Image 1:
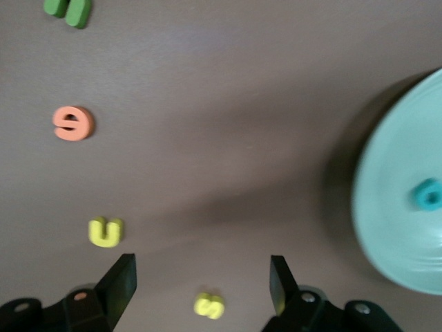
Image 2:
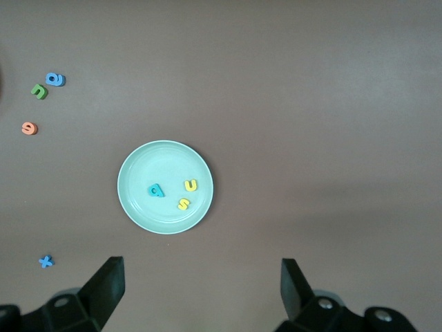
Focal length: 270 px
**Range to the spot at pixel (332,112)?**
551mm

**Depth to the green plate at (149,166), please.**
564mm

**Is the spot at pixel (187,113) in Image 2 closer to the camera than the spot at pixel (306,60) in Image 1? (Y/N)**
N

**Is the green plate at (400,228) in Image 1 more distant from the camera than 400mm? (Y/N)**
N

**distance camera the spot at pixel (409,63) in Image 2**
535mm

